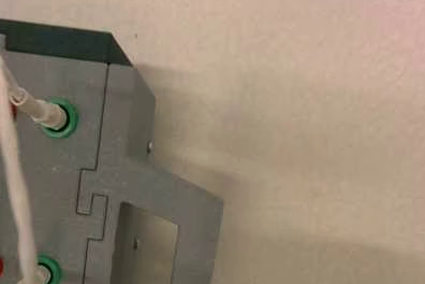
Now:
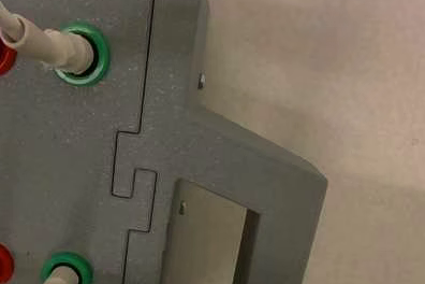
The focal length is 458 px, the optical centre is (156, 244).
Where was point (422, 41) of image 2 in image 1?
[311, 123]
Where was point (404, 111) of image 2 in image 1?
[303, 173]
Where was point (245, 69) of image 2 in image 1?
[184, 141]
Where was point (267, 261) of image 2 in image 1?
[186, 261]
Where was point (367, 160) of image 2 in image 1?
[280, 210]
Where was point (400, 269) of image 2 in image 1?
out of view
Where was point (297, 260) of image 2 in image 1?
[207, 259]
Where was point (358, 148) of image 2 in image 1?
[273, 201]
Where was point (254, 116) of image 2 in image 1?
[193, 176]
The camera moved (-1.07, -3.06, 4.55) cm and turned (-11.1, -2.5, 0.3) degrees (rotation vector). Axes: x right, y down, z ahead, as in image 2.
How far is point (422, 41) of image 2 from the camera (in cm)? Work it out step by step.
Same point in image 1: (311, 123)
Lens distortion: small
Corrected for the turn = (311, 123) rotated by (11.1, 2.5, -0.3) degrees = (345, 18)
Parallax in x = 345 − 422 = -77 px
Pixels from centre = 345 − 156 = 189 px
Depth = (focal length × move right − pixels from centre × move ahead) / parallax = (458 × (-1.07) − 189 × 4.55) / (-77) = (-490.06 − 859.95) / (-77) = -1350.01 / (-77) = 17.5 cm
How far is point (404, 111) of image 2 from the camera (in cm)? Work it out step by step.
Same point in image 1: (303, 173)
Lens distortion: small
Corrected for the turn = (303, 173) rotated by (11.1, 2.5, -0.3) degrees = (333, 75)
Parallax in x = 333 − 404 = -71 px
Pixels from centre = 333 − 156 = 177 px
Depth = (focal length × move right − pixels from centre × move ahead) / parallax = (458 × (-1.07) − 177 × 4.55) / (-71) = (-490.06 − 805.35) / (-71) = -1295.41 / (-71) = 18.2 cm
